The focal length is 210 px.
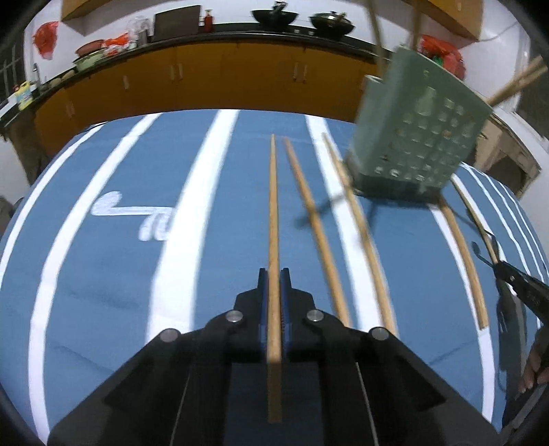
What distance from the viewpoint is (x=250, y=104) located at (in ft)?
3.90

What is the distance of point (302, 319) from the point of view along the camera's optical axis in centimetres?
7.8

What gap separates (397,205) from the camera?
191 millimetres

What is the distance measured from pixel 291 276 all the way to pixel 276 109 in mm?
1334

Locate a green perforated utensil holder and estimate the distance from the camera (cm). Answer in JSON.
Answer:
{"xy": [417, 127], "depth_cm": 13.0}

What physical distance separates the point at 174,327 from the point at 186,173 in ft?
0.46

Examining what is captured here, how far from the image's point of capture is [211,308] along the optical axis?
11.4 centimetres

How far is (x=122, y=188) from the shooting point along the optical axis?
167mm

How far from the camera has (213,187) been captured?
17.8 cm

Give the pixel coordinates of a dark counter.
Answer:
(212,37)

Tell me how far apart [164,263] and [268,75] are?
4.215 feet

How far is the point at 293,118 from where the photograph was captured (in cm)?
28.3

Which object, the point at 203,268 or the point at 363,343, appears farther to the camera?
the point at 203,268

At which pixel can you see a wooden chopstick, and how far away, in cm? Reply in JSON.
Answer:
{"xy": [272, 212], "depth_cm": 16.2}

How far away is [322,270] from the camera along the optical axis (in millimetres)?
138

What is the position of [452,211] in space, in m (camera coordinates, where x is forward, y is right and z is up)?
(0.203, 0.235, 0.017)

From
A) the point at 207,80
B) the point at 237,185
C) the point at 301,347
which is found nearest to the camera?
the point at 301,347

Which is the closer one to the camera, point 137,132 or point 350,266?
point 350,266

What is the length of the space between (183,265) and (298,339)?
9.3 centimetres

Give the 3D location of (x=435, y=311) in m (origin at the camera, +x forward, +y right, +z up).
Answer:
(0.120, 0.128, -0.069)
